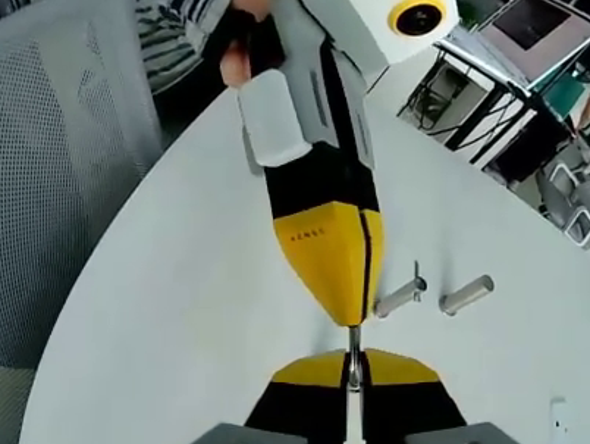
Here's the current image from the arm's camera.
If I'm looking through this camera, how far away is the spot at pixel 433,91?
~241 cm

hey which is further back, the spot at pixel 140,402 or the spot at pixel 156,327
the spot at pixel 156,327

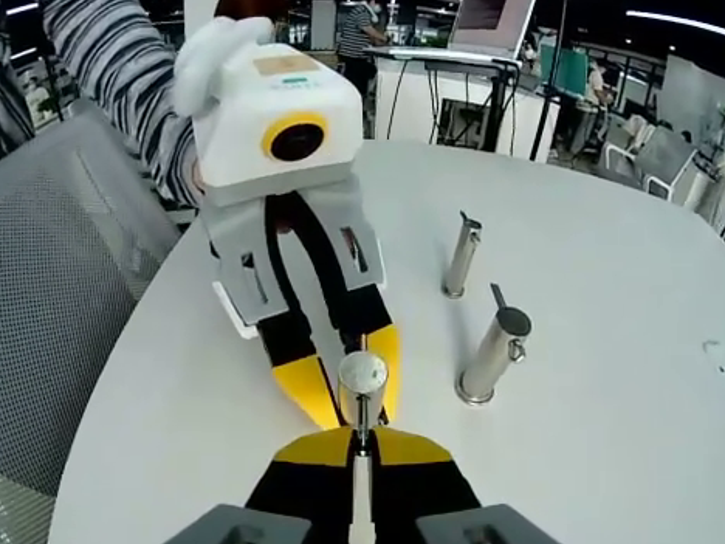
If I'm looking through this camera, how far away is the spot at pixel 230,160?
~12 cm

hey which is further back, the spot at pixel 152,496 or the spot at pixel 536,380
the spot at pixel 536,380

